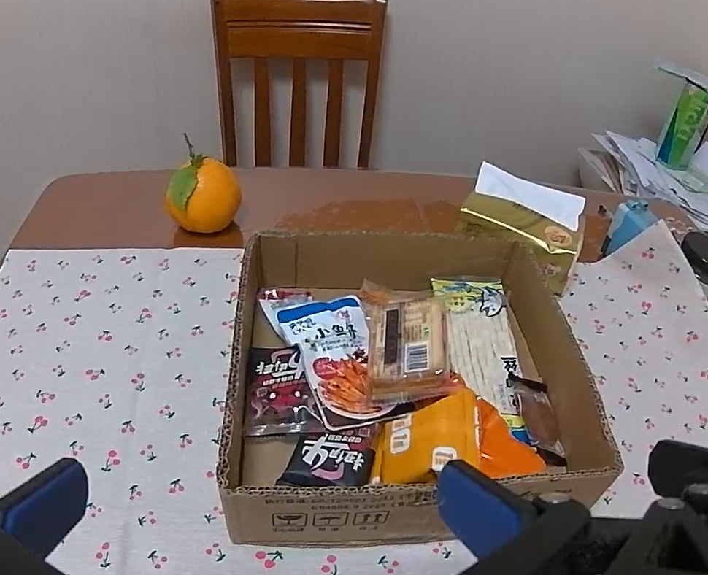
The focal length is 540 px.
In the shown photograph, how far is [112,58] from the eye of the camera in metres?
1.15

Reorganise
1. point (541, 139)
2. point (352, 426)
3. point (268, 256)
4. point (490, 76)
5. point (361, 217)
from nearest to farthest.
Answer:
point (352, 426)
point (268, 256)
point (361, 217)
point (490, 76)
point (541, 139)

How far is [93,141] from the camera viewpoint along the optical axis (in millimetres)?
1289

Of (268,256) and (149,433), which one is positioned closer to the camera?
(149,433)

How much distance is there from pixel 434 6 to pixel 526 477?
1188mm

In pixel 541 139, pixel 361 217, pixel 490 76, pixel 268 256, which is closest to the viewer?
pixel 268 256

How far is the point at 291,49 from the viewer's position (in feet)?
3.75

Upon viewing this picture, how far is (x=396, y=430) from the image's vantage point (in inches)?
13.95

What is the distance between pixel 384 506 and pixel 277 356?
0.496ft

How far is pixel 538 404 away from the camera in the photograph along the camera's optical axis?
40.2 cm

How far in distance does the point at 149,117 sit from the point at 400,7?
2.239ft

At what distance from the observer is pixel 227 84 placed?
3.790ft

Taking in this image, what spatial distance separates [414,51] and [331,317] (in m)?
1.04

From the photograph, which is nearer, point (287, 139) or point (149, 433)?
point (149, 433)

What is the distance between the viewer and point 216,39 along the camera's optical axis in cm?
111.2

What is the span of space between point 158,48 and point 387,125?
0.61 m

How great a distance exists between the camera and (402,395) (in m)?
0.37

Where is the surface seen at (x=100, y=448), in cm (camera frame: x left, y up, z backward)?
(18.7, -11.9, -36.0)

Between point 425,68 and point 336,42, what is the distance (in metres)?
0.26

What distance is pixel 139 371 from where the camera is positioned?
42.2 cm

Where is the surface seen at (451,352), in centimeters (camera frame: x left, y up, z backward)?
(-7.9, -5.1, -43.1)

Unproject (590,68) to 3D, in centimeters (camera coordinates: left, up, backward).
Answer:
(-66.1, 59.9, -130.0)

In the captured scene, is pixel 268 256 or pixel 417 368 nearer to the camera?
pixel 417 368
